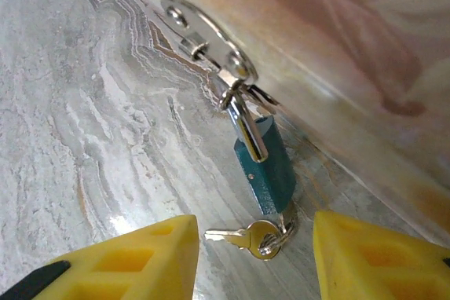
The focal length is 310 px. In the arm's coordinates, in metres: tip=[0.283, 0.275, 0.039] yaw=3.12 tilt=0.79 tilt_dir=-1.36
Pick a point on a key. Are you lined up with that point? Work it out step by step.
Key: at (248, 239)
Going straight down, the gripper lands at: (269, 224)
Offset right in the picture ≈ -0.008 m
Offset up in the picture ≈ -0.004 m
Picture right, in the arm's axes = (cos(yaw), sin(yaw)) = (cos(3.12), sin(3.12)) = (-1.000, 0.022)
Picture up, in the arm's axes = (-sin(yaw), cos(yaw)) = (-0.022, -1.000)
Move = offset right × picture right + offset up × picture up = -0.008 × (-1.000, 0.022) + (-0.004) × (-0.022, -1.000) = (0.008, 0.004) m
Target = tip + move = (0.283, 0.275) + (0.008, 0.004) = (0.291, 0.279) m
Distance to move = √(0.008² + 0.004²) = 0.009 m
Lined up (within 0.02 m)? 0.009 < 0.02, so yes
